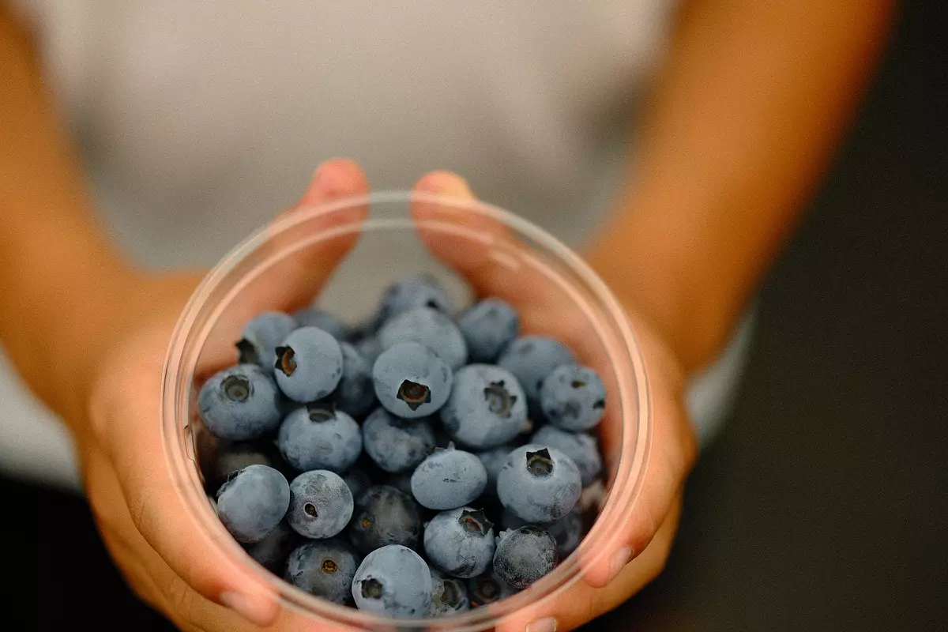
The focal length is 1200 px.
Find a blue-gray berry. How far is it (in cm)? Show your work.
Position in the image: (426, 333)
Edges: (387, 321), (466, 347)
Size in pixels = √((466 − 387)² + (347 − 321)²) = 83 px
True size ≈ 1.7 cm
Depth = focal length × true size ÷ size in pixels = 1200 × 1.7 ÷ 83 = 24.6 cm
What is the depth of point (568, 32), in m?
0.329
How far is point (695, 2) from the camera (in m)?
0.345
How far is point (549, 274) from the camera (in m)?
0.259
